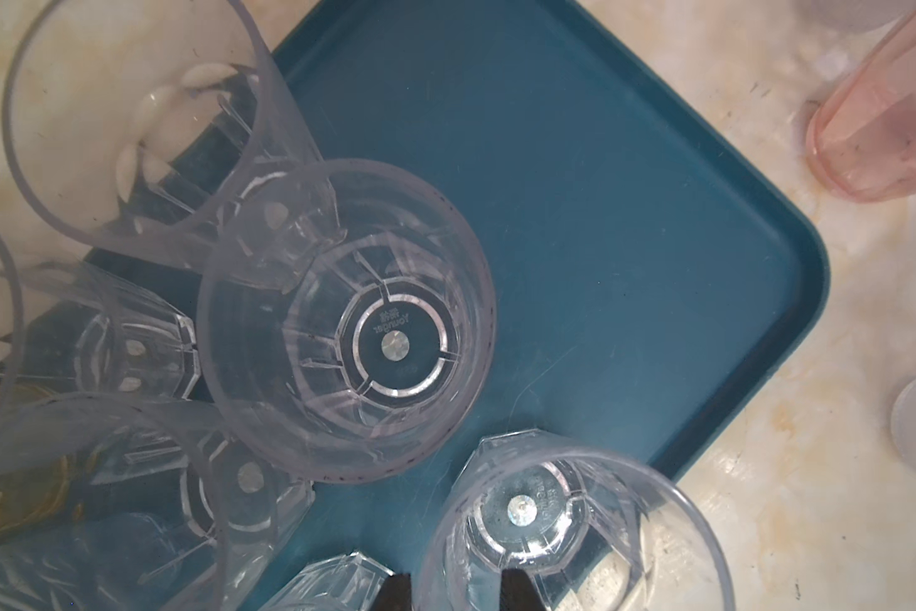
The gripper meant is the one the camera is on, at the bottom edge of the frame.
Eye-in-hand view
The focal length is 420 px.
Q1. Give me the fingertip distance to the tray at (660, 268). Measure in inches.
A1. Something like 6.8 inches.

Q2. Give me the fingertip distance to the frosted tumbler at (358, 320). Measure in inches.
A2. Something like 5.5 inches.

